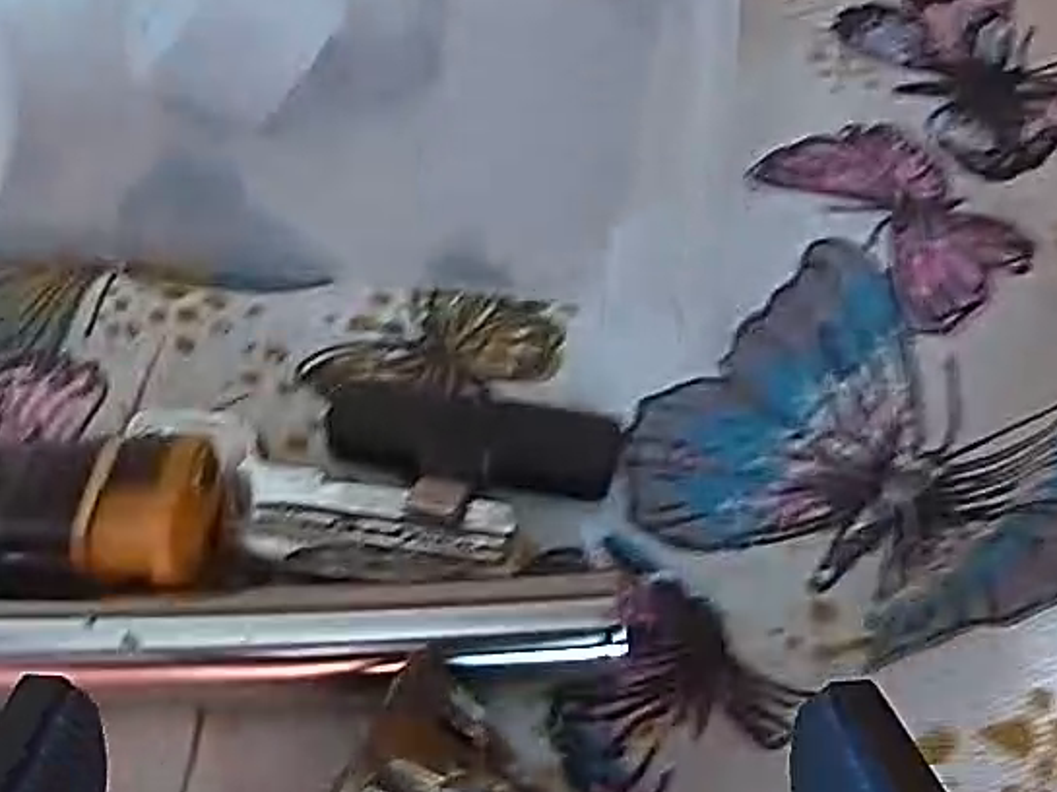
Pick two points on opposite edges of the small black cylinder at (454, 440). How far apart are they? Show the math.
Actual size ~ 4.6 cm
Edges: (322, 419), (617, 466)
Size in pixels = sqrt((617 - 322)**2 + (466 - 419)**2) = 299 px
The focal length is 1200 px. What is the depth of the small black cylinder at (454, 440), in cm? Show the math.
Distance = focal length * actual size / size in pixels = 1200 * 4.6 / 299 = 18.5 cm
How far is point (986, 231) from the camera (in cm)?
20.3
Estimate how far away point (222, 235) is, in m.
0.207
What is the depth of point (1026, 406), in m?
0.172
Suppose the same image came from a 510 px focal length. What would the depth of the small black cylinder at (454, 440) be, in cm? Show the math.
Distance = focal length * actual size / size in pixels = 510 * 4.6 / 299 = 7.8 cm
